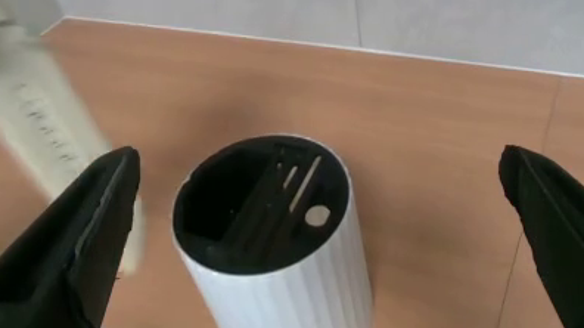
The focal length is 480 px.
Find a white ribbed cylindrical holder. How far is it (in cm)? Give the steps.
Pixel: (291, 312)
Edge pixels: (216, 319), (360, 242)
Span in pixels = √((360 - 216)² + (319 - 242)²) = 163 px
True span ≈ 13.4 cm
Distance from the camera = focal length · true span / span in pixels = 480 · 13.4 / 163 = 39.5 cm
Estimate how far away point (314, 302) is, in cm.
37.2
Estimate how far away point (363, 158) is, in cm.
67.8
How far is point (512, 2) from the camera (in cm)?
68.7
